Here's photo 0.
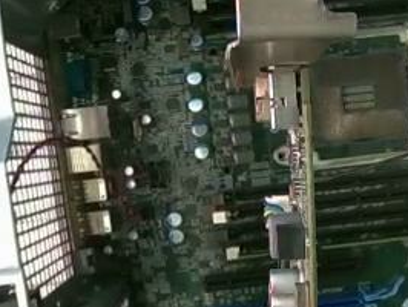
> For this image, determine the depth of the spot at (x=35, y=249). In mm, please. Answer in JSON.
{"answer_mm": 263}
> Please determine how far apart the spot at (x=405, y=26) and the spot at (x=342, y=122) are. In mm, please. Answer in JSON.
{"answer_mm": 64}
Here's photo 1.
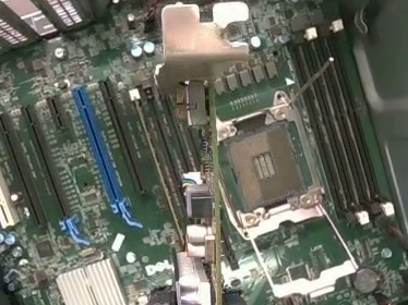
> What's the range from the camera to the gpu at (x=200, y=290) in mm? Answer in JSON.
{"answer_mm": 138}
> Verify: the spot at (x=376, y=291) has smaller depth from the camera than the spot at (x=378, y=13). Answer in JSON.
{"answer": false}
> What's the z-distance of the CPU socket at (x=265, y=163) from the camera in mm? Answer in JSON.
{"answer_mm": 336}
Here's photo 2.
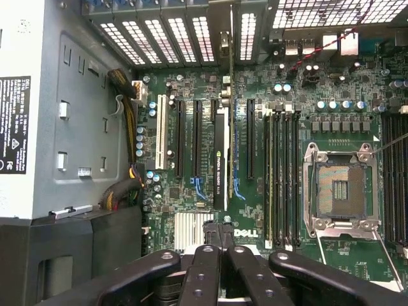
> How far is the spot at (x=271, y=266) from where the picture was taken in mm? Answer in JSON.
{"answer_mm": 98}
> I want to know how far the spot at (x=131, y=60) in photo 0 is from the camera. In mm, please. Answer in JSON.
{"answer_mm": 348}
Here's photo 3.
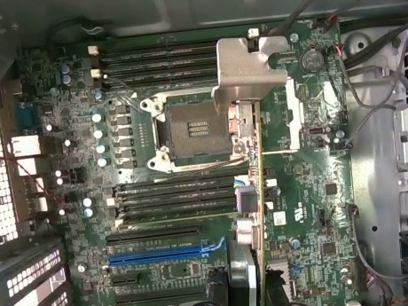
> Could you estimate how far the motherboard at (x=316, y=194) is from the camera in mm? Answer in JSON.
{"answer_mm": 330}
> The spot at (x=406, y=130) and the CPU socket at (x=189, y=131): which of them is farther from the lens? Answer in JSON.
{"answer": "CPU socket at (x=189, y=131)"}
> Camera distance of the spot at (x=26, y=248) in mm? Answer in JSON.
{"answer_mm": 302}
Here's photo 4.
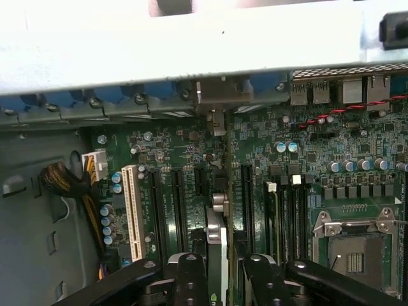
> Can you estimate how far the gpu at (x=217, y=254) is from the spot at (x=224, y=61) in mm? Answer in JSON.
{"answer_mm": 113}
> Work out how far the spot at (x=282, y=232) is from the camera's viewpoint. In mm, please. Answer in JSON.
{"answer_mm": 225}
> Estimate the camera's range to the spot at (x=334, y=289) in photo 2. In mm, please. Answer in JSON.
{"answer_mm": 83}
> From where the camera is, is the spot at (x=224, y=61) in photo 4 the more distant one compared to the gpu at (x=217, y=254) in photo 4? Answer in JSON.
{"answer": false}
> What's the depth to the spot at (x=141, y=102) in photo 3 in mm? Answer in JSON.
{"answer_mm": 335}
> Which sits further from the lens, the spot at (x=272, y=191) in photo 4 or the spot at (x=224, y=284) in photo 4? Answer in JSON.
{"answer": "spot at (x=272, y=191) in photo 4"}
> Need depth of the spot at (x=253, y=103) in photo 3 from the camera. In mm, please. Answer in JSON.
{"answer_mm": 148}
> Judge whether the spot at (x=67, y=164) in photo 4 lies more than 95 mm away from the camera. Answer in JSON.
{"answer": true}
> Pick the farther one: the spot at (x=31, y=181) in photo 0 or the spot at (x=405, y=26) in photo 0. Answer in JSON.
{"answer": "spot at (x=405, y=26) in photo 0"}
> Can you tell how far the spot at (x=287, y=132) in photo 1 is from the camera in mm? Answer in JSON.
{"answer_mm": 337}
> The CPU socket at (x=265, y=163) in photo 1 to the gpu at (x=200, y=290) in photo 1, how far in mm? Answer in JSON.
{"answer_mm": 207}
